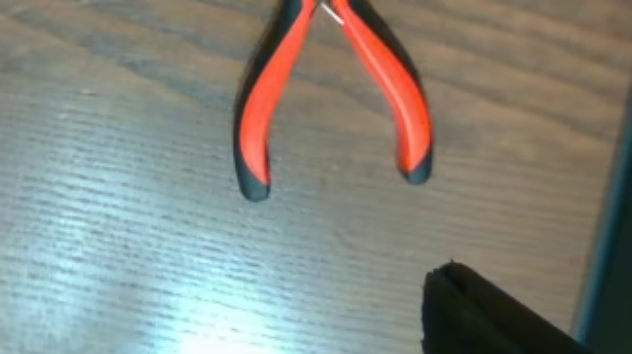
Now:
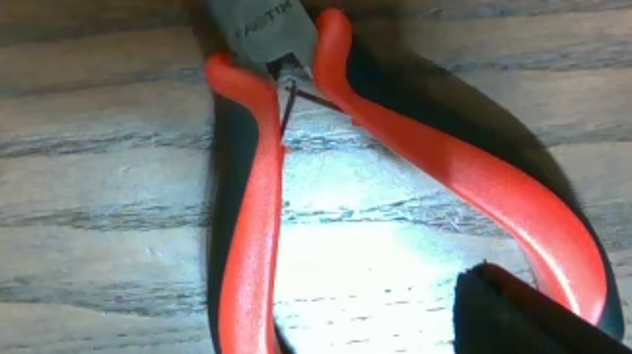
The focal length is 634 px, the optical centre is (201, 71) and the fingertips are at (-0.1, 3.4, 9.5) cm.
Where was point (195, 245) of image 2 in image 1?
[240, 71]
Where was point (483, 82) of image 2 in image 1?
[401, 35]
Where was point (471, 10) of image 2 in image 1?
out of view
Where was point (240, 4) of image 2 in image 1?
out of view
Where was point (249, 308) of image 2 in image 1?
[261, 112]
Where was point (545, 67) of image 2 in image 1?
[430, 37]
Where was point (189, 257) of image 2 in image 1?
[234, 77]
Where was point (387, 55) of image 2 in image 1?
[366, 1]
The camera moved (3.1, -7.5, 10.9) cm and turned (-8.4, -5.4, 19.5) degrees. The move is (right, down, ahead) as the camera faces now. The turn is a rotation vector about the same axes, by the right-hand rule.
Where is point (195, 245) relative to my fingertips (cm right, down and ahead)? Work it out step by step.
Match in image 1: (240, 71)
Lens distortion: small
Corrected for the turn = (240, 71) rotated by (8.4, 5.4, -19.5) degrees = (282, -45)
Parallax in y = -45 - 245 = -290 px
Pixels from centre = -45 - 71 = -116 px
Depth = (focal length * move down - pixels from centre * move ahead) / parallax = (634 * (-7.5) - (-116) * 10.9) / (-290) = (-4755 - (-1264.4)) / (-290) = -3490.6 / (-290) = 12.0 cm
Right of the camera = (x - centre x) * depth / focal length = (195 - 201) * 12.0 / 634 = -0.1 cm
Down from the camera = (y - centre y) * depth / focal length = (245 - 71) * 12.0 / 634 = 3.3 cm
From the fingertips = (right, down, depth) - fingertips = (-0.1, 3.3, 12.0) - (-0.1, 3.4, 9.5) = (0.0, -0.1, 2.5) cm
Would closing now pinch that exact spot? no
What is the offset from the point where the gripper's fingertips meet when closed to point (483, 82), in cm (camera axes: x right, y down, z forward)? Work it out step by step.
Match in image 1: (401, 35)
Lens distortion: small
Corrected for the turn = (401, 35) rotated by (8.4, 5.4, -19.5) degrees = (433, -141)
Parallax in y = -141 - 82 = -223 px
Pixels from centre = -141 - 71 = -212 px
Depth = (focal length * move down - pixels from centre * move ahead) / parallax = (634 * (-7.5) - (-212) * 10.9) / (-223) = (-4755 - (-2310.8)) / (-223) = -2444.2 / (-223) = 11.0 cm
Right of the camera = (x - centre x) * depth / focal length = (483 - 201) * 11.0 / 634 = 4.9 cm
Down from the camera = (y - centre y) * depth / focal length = (82 - 71) * 11.0 / 634 = 0.2 cm
From the fingertips = (right, down, depth) - fingertips = (4.9, 0.2, 11.0) - (-0.1, 3.4, 9.5) = (5.0, -3.2, 1.5) cm
Would closing now pinch that exact spot? no
